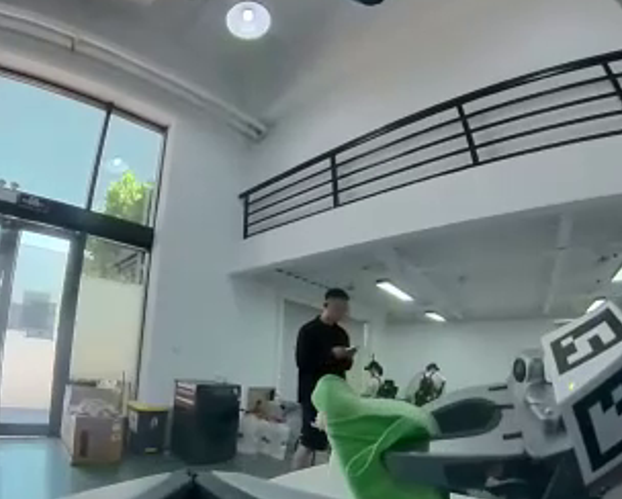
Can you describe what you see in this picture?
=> A gripper holds a green cloth-like item in a bright, high-ceilinged room where a person in black stands looking at something in their hands, with boxes and bins near a glass door and a railed upper level above.
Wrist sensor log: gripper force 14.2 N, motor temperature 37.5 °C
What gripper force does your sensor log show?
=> The gripper force is 14.2 N.
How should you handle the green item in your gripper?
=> Grip gently and avoid snagging it.
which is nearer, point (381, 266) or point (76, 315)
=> point (76, 315)
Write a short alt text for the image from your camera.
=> Robot gripper holding a soft green item in a white workshop with a mezzanine.
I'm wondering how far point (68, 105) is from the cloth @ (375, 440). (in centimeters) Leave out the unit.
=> 457
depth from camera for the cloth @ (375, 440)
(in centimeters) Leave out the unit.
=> 22
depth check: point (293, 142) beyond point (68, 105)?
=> yes
